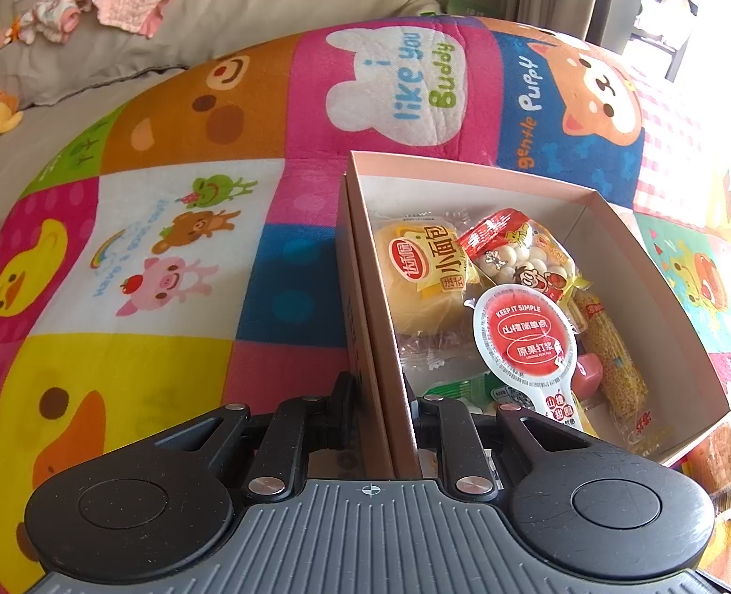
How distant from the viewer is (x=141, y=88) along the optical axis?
0.618 m

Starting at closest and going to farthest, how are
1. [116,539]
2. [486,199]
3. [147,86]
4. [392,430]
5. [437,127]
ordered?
[116,539] → [392,430] → [486,199] → [437,127] → [147,86]

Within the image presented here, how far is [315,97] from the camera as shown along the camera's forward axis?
0.907 ft

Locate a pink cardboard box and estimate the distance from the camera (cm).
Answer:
(655, 296), 16.3 cm

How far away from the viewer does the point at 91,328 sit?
17.7 centimetres

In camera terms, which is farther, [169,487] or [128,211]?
[128,211]

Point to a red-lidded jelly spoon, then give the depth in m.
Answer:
(529, 336), 0.158 m

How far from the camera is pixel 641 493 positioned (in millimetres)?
44

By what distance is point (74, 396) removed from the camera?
14.3cm

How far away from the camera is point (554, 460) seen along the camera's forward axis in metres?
0.061

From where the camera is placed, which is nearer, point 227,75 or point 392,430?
point 392,430

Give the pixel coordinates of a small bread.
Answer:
(425,280)

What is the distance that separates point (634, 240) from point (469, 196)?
0.384 feet

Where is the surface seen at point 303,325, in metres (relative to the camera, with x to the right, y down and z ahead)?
(-0.033, 0.015, 0.188)

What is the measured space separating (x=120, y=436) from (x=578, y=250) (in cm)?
31.3

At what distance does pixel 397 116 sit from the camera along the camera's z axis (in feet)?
0.947

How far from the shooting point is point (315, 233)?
0.772 feet

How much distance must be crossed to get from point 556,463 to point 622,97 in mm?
433

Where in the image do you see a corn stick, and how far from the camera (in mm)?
[614, 360], 176 mm

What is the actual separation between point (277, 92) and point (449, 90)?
15.6cm

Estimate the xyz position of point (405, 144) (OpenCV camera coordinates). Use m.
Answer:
(0.036, -0.139, 0.300)
